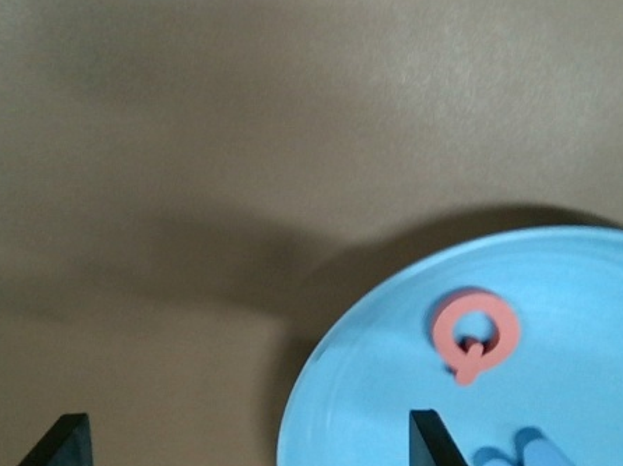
(1) Would the gripper's fingertips need to travel more than 2 inches in a straight line to reach the blue plate located at [619, 302]? Return a boolean.
Solution: true
(2) Is the blue letter located at [551, 463] located right or left of the gripper in the camera view?
Solution: right
(3) Quick one: in the image, is the blue plate located at [619, 302] down or up from the blue letter located at [551, 463]?
Solution: up
